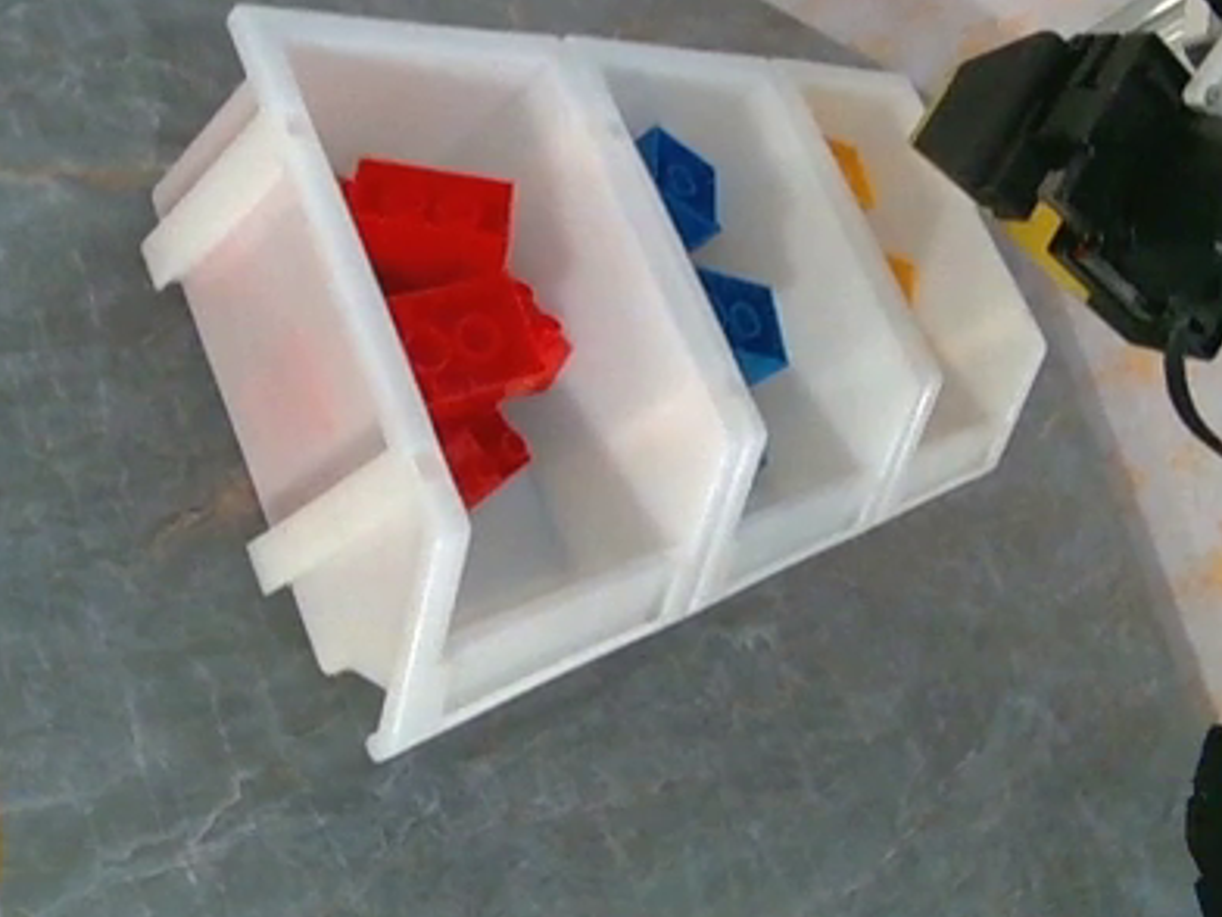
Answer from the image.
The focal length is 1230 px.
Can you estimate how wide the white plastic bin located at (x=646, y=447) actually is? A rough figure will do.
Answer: Something like 134 mm.
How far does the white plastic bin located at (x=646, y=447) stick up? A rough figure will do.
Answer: It stands 80 mm high.
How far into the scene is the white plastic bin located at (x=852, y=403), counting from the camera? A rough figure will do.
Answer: About 455 mm.
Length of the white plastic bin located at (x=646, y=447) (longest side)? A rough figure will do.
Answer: About 189 mm.
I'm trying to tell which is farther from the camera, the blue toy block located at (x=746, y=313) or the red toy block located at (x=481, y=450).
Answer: The blue toy block, I'd say.
